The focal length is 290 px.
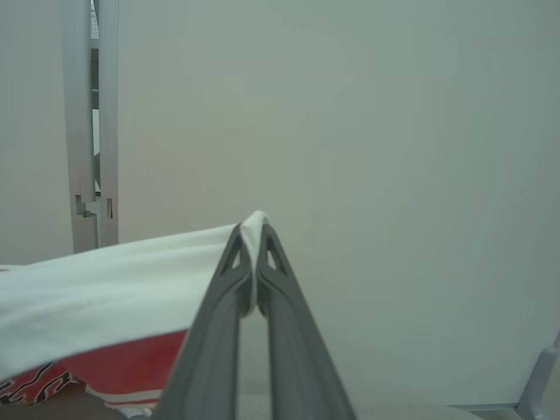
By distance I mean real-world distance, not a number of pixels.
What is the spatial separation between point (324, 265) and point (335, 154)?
205 millimetres

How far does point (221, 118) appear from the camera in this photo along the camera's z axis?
1.544 ft

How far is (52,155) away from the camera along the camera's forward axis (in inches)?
16.96

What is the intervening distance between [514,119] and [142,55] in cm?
65.5

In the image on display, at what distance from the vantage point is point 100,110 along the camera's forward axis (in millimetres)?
433

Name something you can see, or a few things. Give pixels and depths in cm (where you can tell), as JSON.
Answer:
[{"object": "grey frame leg", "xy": [541, 373], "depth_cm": 70.7}, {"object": "post", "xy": [86, 145], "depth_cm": 43.9}, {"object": "garment", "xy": [45, 280]}]

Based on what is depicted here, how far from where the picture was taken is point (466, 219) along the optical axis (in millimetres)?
589

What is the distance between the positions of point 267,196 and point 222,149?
4.47 inches

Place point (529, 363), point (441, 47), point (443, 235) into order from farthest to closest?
point (529, 363) > point (443, 235) > point (441, 47)

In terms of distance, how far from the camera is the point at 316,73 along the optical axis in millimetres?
483

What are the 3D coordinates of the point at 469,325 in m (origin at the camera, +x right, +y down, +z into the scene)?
(0.398, 0.244, 0.651)

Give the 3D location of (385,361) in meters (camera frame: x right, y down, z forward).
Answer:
(0.221, 0.319, 0.633)

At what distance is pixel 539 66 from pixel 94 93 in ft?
2.52

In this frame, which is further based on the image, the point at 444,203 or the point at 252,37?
the point at 444,203

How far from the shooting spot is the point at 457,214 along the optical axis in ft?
1.92

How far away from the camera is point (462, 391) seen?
692 millimetres

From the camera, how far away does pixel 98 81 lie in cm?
42.5

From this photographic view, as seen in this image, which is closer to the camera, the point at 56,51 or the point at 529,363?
the point at 56,51
